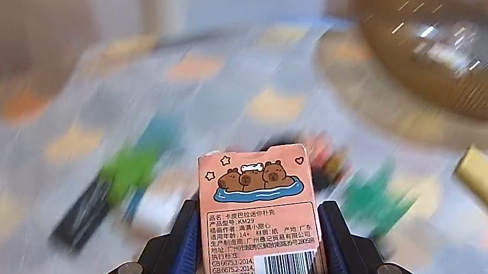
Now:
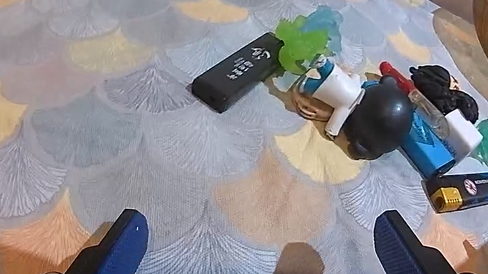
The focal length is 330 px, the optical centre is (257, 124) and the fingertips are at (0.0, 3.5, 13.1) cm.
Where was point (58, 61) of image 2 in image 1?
out of view
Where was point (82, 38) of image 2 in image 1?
out of view
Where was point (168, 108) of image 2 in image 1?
[38, 262]
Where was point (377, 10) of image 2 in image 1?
[238, 75]
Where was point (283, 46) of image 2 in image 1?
[115, 178]
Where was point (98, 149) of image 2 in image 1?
out of view
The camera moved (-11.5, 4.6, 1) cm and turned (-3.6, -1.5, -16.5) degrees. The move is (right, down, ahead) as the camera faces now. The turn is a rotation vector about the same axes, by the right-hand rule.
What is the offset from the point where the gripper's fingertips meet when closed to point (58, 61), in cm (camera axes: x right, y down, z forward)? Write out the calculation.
Same point in image 1: out of view, so can't triangulate
Depth: about 17.3 cm
Right of the camera: about -12.2 cm
Down from the camera: about -3.9 cm
Offset = (right, down, depth) - fingertips = (-12.2, -3.9, 17.3) - (0.0, 3.5, 13.1) = (-12.2, -7.4, 4.2) cm
Between the fingers? no
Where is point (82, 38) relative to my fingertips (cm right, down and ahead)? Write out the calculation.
Same point in image 1: out of view, so can't triangulate
Depth: about 19.3 cm
Right of the camera: about -11.7 cm
Down from the camera: about -5.8 cm
Offset = (right, down, depth) - fingertips = (-11.7, -5.8, 19.3) - (0.0, 3.5, 13.1) = (-11.7, -9.3, 6.2) cm
Between the fingers? no
